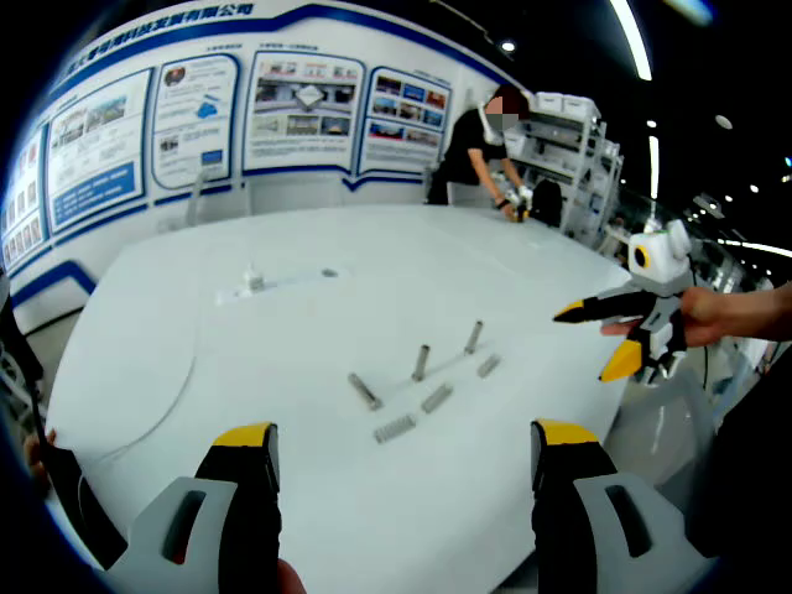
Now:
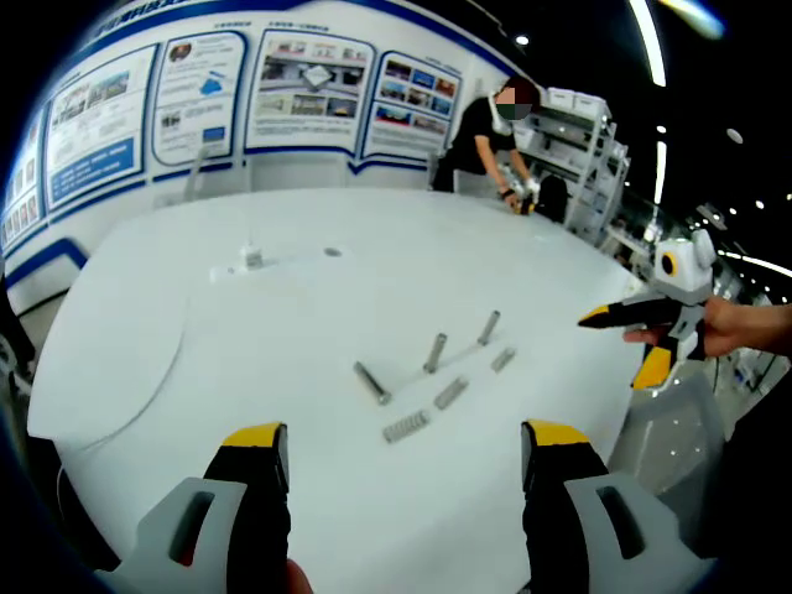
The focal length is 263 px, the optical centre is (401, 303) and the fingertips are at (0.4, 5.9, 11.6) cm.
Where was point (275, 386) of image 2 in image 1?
[276, 398]
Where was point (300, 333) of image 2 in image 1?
[299, 350]
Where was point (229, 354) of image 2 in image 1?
[236, 371]
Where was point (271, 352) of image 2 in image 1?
[273, 367]
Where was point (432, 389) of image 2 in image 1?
[420, 394]
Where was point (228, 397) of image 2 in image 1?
[235, 409]
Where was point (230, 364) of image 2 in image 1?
[237, 380]
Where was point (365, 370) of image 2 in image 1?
[358, 380]
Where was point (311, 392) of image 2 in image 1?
[309, 402]
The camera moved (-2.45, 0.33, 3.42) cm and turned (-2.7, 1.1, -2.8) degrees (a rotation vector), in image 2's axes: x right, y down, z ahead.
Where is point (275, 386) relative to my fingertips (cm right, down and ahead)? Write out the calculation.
Same point in image 1: (276, 398)
Lens distortion: too large to triangulate
Estimated depth ~ 25.4 cm
Right of the camera ~ -13.7 cm
Down from the camera ~ 9.2 cm
From the fingertips = (right, down, depth) - fingertips = (-13.7, 9.2, 25.4) - (0.4, 5.9, 11.6) = (-14.1, 3.3, 13.8) cm
Between the fingers? no
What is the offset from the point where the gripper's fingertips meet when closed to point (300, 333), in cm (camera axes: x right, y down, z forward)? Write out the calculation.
Same point in image 1: (299, 350)
Lens distortion: small
With the camera's turn undone = (299, 350) rotated by (2.7, -1.1, 2.8) degrees = (292, 332)
Shift in x = 292 - 300 = -8 px, too small to triangulate
Estimated depth ~ 32.7 cm
Right of the camera ~ -13.3 cm
Down from the camera ~ 4.0 cm
From the fingertips = (right, down, depth) - fingertips = (-13.3, 4.0, 32.7) - (0.4, 5.9, 11.6) = (-13.7, -1.9, 21.1) cm
Between the fingers? no
